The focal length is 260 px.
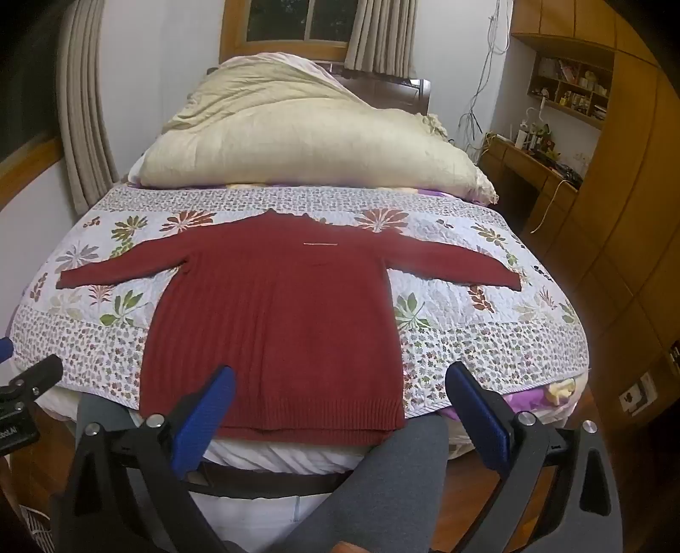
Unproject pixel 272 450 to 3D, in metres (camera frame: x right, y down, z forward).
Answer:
(-0.116, 0.278, 0.381)

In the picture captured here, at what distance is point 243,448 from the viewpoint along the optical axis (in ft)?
1.237

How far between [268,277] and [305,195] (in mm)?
457

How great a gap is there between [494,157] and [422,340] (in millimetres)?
2379

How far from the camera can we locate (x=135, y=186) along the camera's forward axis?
0.769 m

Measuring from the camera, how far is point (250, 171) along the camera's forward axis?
33.22 inches

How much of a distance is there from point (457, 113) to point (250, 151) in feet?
6.731

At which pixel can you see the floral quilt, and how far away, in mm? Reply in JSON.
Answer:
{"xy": [476, 341], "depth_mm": 474}

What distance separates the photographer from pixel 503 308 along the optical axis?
541 millimetres

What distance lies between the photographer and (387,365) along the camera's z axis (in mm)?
418

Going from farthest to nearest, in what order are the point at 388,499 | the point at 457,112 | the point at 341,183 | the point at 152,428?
the point at 457,112, the point at 341,183, the point at 388,499, the point at 152,428

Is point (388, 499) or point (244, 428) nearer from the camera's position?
point (388, 499)

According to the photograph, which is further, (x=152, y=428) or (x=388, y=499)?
(x=388, y=499)

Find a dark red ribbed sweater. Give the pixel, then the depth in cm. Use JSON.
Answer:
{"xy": [276, 323], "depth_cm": 45.6}

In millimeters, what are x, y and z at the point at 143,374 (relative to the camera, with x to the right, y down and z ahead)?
(-346, 149, 349)

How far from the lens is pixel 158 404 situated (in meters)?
0.332

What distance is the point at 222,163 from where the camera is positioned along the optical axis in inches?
31.61

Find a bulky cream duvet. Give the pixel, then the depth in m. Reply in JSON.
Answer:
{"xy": [306, 140], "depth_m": 0.812}

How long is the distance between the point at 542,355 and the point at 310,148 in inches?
36.98

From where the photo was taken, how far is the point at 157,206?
2.354ft
